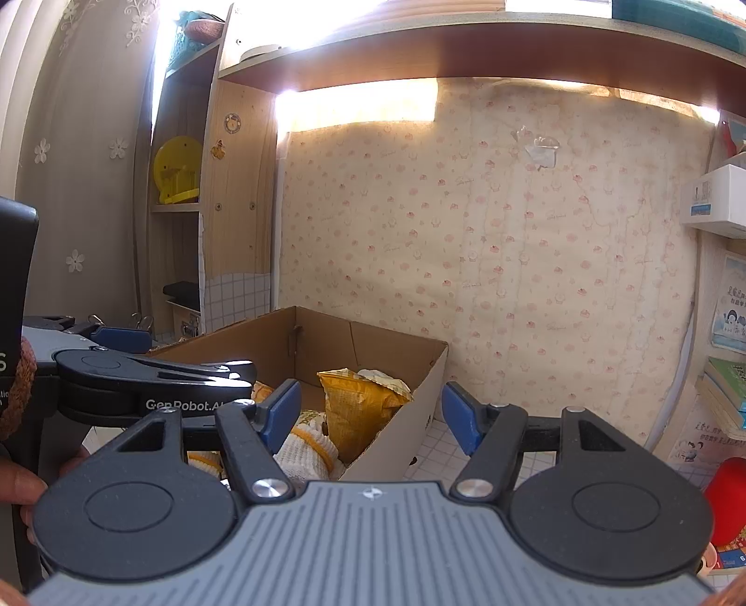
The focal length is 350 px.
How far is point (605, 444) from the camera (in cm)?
6.6
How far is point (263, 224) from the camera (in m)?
0.51
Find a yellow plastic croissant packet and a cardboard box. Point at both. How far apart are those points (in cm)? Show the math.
Yellow plastic croissant packet: at (363, 400), depth ≈ 25.0 cm
Cardboard box: at (291, 341), depth ≈ 48.3 cm
Offset in the image plane ≈ 11.1 cm
Depth offset = 48.3 − 25.0 = 23.3 cm
Total distance = √(offset in the image plane² + depth offset²) = √(11.1² + 23.3²) = 25.8 cm
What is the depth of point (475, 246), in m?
0.37
